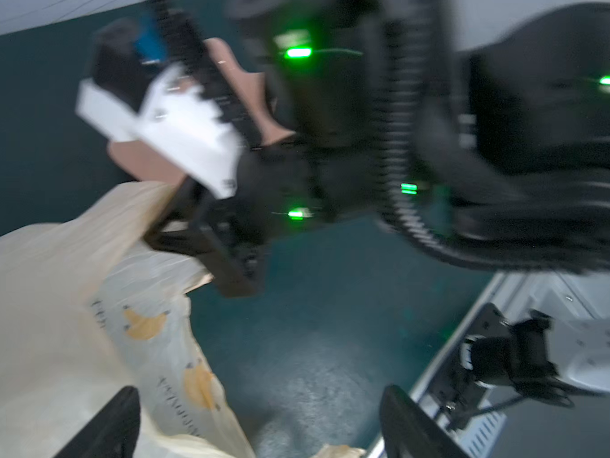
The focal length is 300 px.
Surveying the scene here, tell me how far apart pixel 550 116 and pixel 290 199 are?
0.335ft

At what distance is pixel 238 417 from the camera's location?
0.343 meters

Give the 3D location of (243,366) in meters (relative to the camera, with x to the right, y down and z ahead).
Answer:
(-0.078, 0.159, 0.363)

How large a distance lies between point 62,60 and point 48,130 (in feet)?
0.366

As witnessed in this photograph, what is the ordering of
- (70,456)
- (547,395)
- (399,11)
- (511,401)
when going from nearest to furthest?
(70,456) → (399,11) → (547,395) → (511,401)

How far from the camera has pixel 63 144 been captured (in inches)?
13.82

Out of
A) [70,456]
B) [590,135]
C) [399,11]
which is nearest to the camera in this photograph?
[70,456]

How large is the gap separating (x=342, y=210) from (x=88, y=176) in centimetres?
36.0

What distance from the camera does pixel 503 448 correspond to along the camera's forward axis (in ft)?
1.592

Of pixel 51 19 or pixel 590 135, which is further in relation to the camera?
pixel 51 19

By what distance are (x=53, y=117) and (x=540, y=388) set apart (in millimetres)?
675

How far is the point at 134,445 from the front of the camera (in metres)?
0.084

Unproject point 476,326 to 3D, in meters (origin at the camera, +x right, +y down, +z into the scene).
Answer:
(0.265, 0.145, 0.521)

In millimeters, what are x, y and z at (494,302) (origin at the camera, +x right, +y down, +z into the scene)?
(315, 118, 565)

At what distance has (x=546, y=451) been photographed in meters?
0.516

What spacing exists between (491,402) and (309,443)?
292mm

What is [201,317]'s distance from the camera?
36.0 cm

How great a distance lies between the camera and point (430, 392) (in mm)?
457

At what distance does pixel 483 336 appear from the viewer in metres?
0.518

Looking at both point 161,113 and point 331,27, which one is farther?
point 161,113

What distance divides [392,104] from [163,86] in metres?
0.106

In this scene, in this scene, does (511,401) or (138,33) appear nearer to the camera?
(138,33)

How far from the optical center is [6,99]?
33.8 cm
